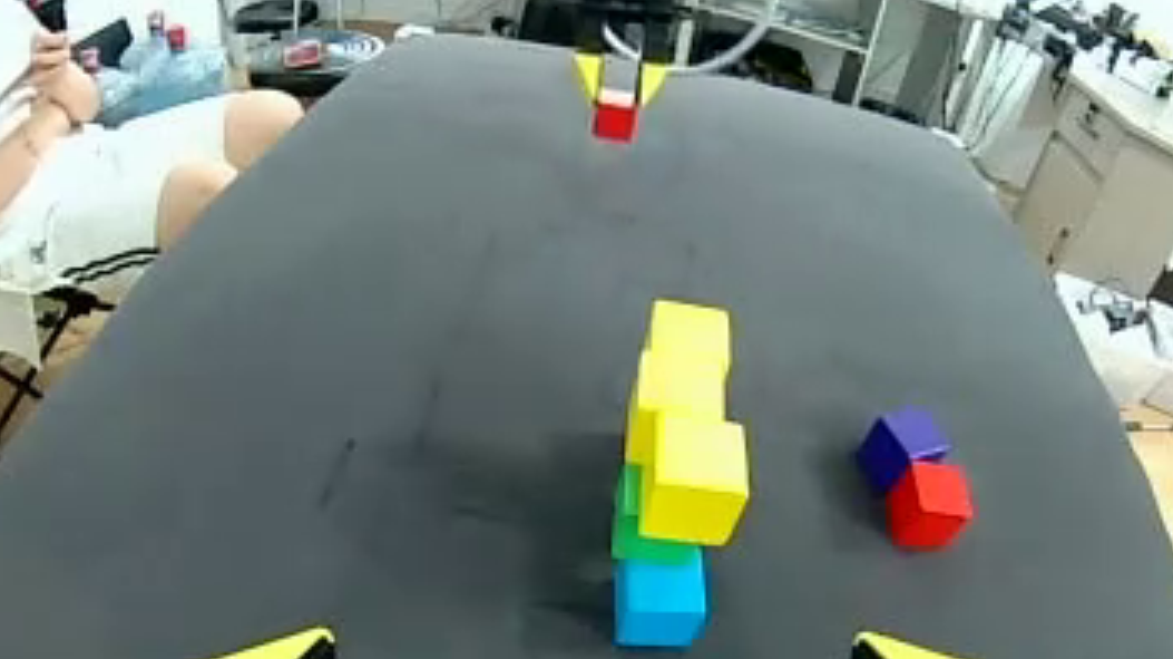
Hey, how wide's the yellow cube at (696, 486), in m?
approximately 0.033 meters
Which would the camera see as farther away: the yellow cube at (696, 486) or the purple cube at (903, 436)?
the purple cube
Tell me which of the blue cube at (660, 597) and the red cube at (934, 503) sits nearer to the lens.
the blue cube
